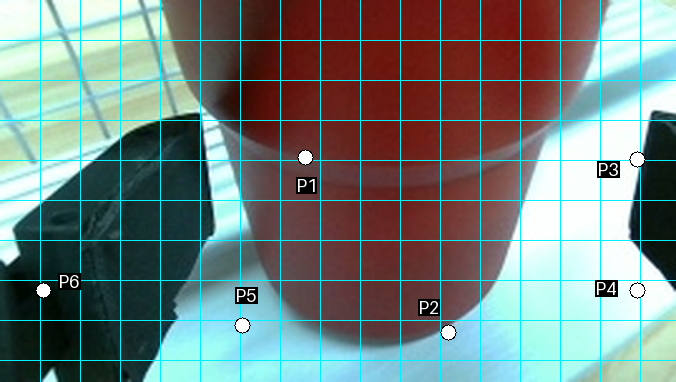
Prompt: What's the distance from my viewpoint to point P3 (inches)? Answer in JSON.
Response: {"answer_in": 8.3}

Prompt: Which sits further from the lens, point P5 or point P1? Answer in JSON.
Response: {"answer": "point P5"}

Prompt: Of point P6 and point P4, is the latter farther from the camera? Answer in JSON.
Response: {"answer": true}

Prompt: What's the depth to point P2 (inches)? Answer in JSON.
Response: {"answer_in": 6.3}

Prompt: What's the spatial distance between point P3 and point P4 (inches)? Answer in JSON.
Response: {"answer_in": 2.7}

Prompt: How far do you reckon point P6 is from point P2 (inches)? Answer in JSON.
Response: {"answer_in": 4.5}

